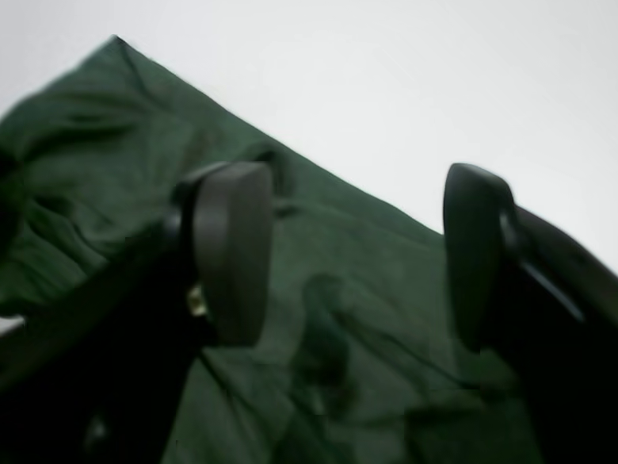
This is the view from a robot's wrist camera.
In this image, the depth of the spot at pixel (417, 416) is roughly 196 millimeters.
The image puts the spot at pixel (419, 251) at a depth of 209 millimeters.
In terms of distance to the camera, between the spot at pixel (79, 169) and the spot at pixel (368, 9) the larger belongs to the spot at pixel (79, 169).
The worktop at (506, 51) appears at a camera distance of 207 millimeters.
Going straight from the worktop at (506, 51) to the spot at pixel (368, 9) covers 88 millimeters.
Measured from the camera, the spot at pixel (379, 220) sits behind the spot at pixel (570, 214) by 43 millimeters.
The distance of the spot at pixel (419, 251) from the spot at pixel (417, 416) is about 76 millimeters.
The distance between the lens and the spot at pixel (364, 132) is 234 millimeters.
